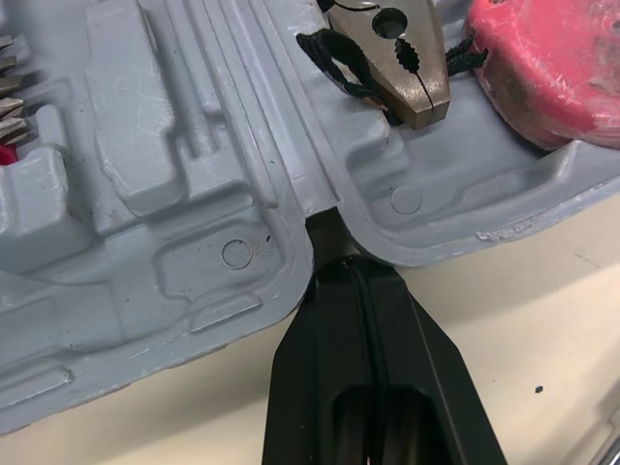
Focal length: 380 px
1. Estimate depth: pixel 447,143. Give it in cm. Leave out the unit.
10.0
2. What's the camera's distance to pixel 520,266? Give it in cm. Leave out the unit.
10.0
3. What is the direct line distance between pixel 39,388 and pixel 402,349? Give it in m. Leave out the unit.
0.074
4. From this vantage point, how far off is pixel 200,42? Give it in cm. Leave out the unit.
10.3
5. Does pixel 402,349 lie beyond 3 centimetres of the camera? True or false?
true
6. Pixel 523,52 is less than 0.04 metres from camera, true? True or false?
false
